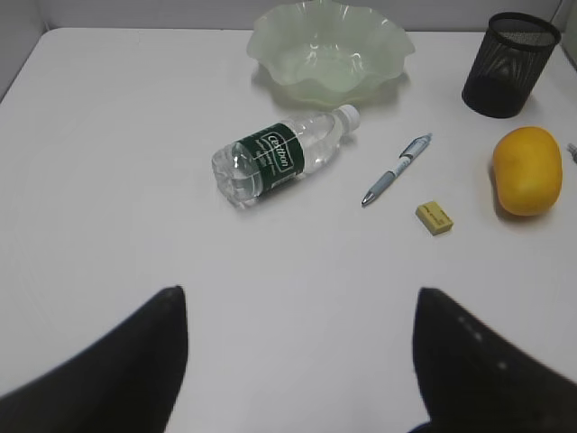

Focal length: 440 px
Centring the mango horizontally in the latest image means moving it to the left.
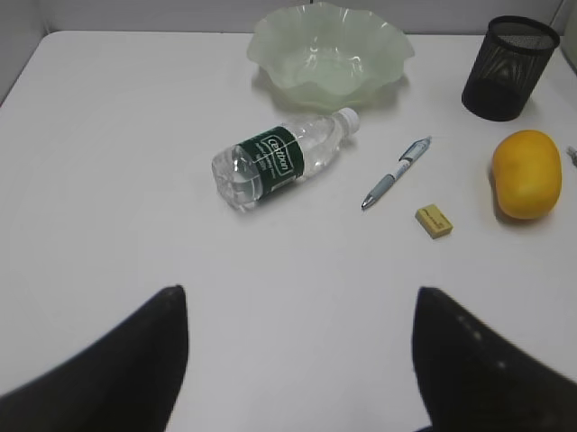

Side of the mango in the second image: right.
